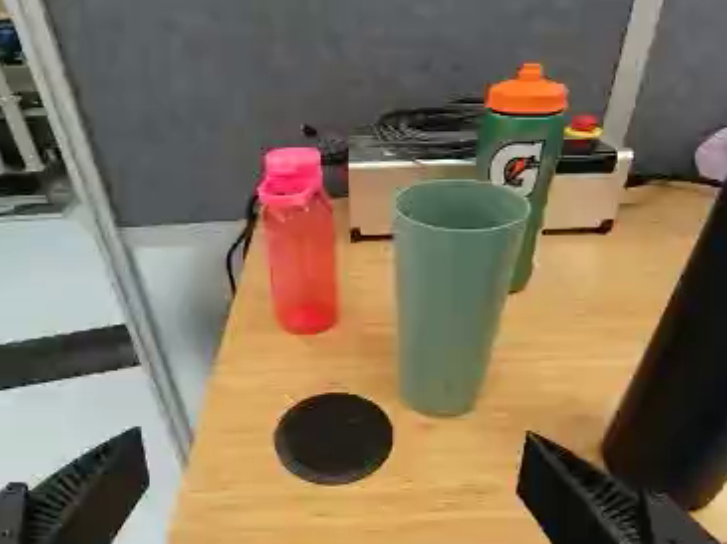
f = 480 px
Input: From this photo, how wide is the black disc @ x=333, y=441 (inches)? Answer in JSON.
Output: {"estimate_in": 3.7}
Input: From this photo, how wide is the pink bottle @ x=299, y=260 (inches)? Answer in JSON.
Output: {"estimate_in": 2.4}
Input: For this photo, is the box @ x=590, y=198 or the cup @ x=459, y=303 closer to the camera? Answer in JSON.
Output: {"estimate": "cup"}
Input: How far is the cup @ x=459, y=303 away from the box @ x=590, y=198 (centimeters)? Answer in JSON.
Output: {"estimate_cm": 40.3}
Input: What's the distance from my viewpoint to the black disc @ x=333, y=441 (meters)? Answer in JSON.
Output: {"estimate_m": 0.368}
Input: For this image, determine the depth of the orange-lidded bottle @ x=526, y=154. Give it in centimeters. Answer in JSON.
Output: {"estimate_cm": 43.2}
